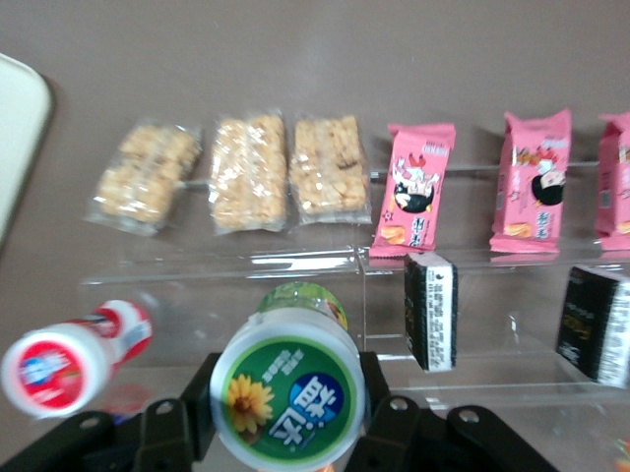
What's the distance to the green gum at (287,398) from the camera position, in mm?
124 millimeters

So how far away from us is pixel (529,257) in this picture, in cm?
33.6 centimeters

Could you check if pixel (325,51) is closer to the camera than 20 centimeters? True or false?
False

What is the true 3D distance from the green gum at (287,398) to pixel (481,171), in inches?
13.2 inches

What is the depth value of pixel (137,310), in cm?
30.4 centimeters

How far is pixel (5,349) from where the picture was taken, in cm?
40.6 centimeters

